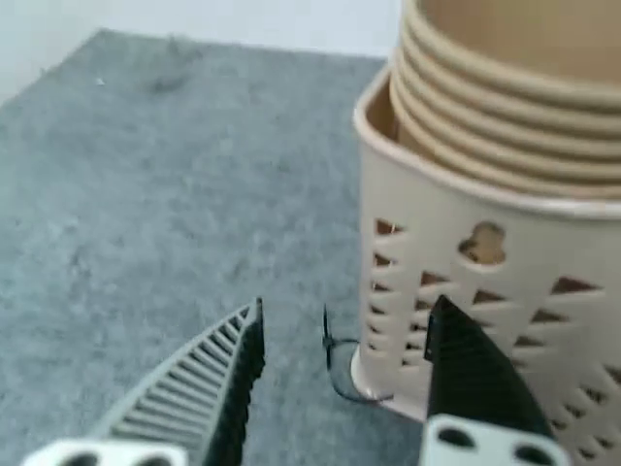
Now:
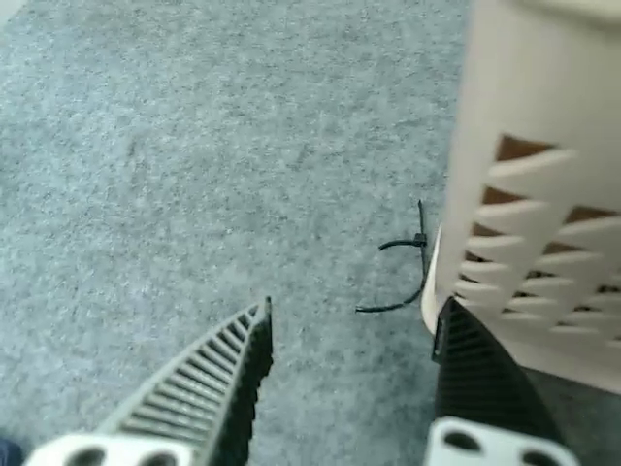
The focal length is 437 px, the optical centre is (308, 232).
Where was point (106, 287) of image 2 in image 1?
[34, 395]
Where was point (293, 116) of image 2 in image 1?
[232, 233]
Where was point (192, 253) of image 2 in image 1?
[128, 359]
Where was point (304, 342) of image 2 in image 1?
hidden
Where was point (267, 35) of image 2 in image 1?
[212, 163]
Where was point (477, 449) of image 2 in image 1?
on the gripper
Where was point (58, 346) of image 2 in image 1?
out of view
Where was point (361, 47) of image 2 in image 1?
[294, 178]
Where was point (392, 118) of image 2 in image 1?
[318, 240]
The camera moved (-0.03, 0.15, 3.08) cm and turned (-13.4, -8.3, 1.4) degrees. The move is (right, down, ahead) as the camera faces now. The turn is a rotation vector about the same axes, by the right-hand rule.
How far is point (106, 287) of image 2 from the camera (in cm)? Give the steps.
In image 1: (34, 395)
Lens distortion: small
Corrected for the turn = (34, 395) rotated by (13.4, 8.3, -1.4) degrees = (130, 284)
Parallax in x = 130 - 106 = 24 px
Pixels from centre = 130 - 308 = -178 px
Depth = (focal length * move right - pixels from centre * move ahead) / parallax = (437 * (-0.03) - (-178) * 3.08) / 24 = (-13.11 - (-548.24)) / 24 = 535.13 / 24 = 22.3 cm
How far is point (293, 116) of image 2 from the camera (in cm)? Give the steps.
In image 1: (232, 233)
Lens distortion: small
Corrected for the turn = (232, 233) rotated by (13.4, 8.3, -1.4) degrees = (294, 131)
Parallax in y = 131 - 116 = 15 px
Pixels from centre = 131 - 232 = -101 px
Depth = (focal length * move down - pixels from centre * move ahead) / parallax = (437 * 0.15 - (-101) * 3.08) / 15 = (65.55 - (-311.08)) / 15 = 376.63 / 15 = 25.1 cm
